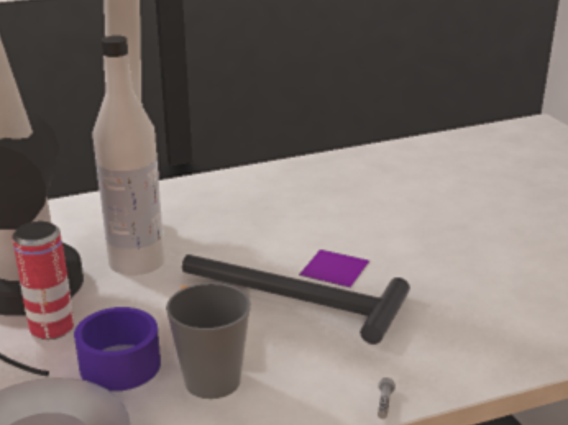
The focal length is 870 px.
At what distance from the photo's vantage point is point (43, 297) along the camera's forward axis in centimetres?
96.8

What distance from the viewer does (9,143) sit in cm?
96.0

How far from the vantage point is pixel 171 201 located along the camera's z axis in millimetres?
1314

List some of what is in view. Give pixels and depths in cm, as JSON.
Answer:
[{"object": "hammer", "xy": [311, 292], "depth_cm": 105.4}, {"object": "bottle", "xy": [127, 171], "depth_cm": 105.7}, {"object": "cup", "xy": [209, 348], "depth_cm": 86.5}]

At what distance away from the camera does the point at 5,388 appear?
2.930 feet

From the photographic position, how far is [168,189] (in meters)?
1.35

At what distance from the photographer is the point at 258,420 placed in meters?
0.88

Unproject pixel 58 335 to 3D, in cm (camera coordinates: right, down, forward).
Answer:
(-26.3, 14.3, 99.6)

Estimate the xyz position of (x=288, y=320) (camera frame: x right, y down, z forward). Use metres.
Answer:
(0.005, 0.129, 1.036)

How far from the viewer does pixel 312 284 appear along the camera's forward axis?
41.71 inches

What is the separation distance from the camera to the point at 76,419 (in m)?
0.87
